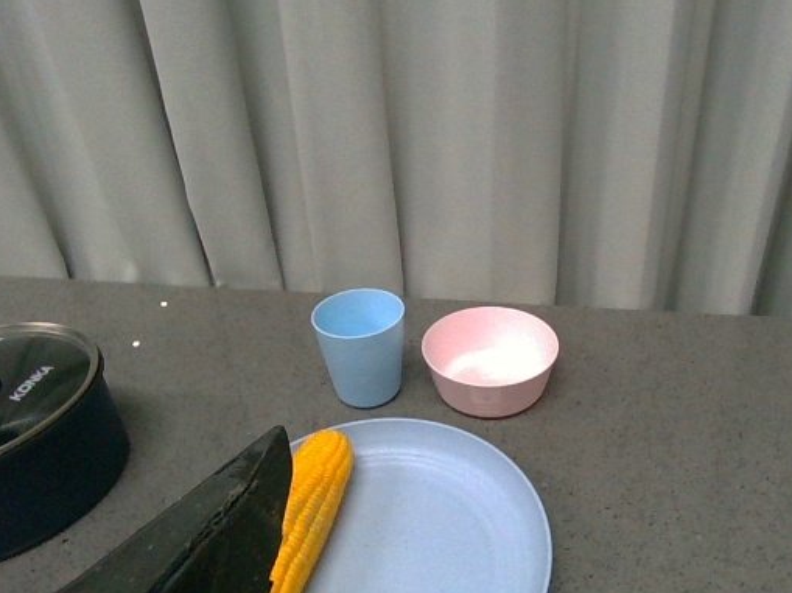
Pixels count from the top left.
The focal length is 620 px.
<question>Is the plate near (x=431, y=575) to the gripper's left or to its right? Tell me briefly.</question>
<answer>Compared with the jaws, the plate near (x=431, y=575) is off to the left.</answer>
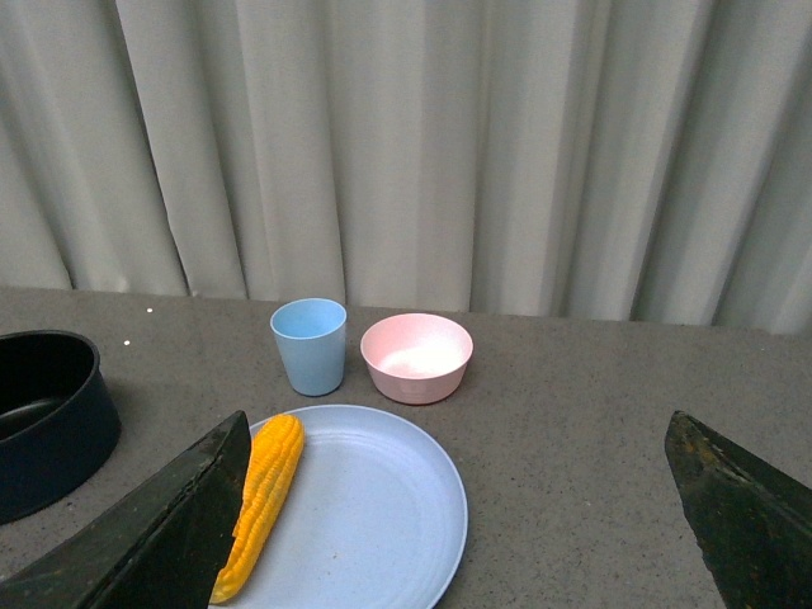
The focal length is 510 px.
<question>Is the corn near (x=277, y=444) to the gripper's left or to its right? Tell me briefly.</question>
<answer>Compared with the jaws, the corn near (x=277, y=444) is off to the left.</answer>
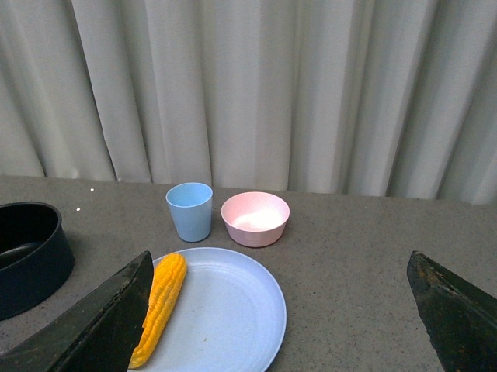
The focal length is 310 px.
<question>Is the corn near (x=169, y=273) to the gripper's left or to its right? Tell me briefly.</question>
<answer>Compared with the jaws, the corn near (x=169, y=273) is off to the left.</answer>
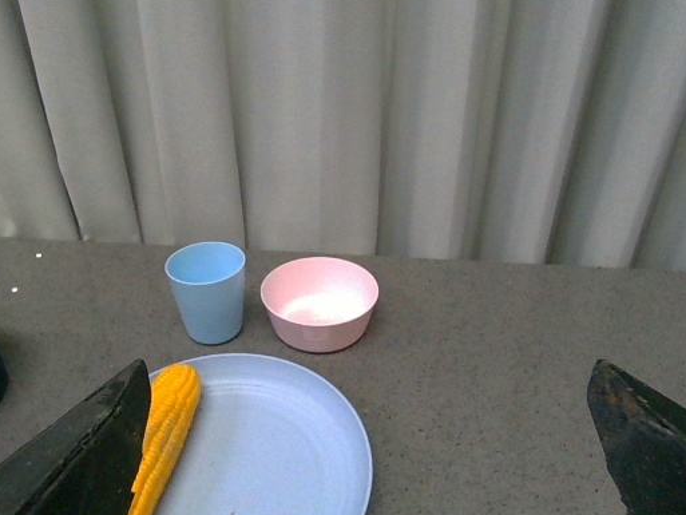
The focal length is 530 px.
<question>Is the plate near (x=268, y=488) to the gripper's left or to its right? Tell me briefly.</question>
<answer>Compared with the jaws, the plate near (x=268, y=488) is off to the left.</answer>
